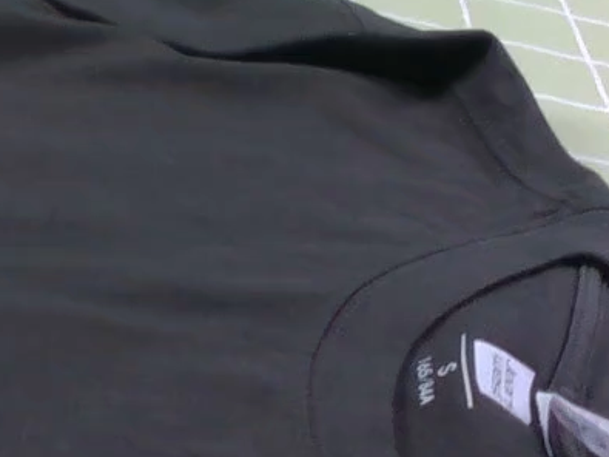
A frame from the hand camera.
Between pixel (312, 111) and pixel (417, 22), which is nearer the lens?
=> That would be pixel (312, 111).
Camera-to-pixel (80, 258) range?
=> Its depth is about 37 centimetres.
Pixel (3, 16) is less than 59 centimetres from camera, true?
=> yes
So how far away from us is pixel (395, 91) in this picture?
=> I'd estimate 50 centimetres.
